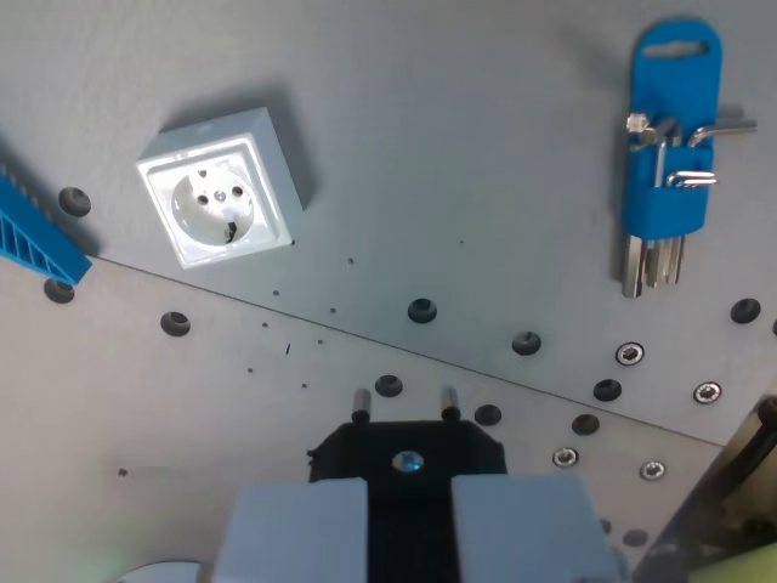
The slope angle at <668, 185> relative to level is 14°.
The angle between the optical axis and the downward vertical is 28°.
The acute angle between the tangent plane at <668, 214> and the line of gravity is 74°.
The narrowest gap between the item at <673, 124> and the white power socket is 16.9 cm.
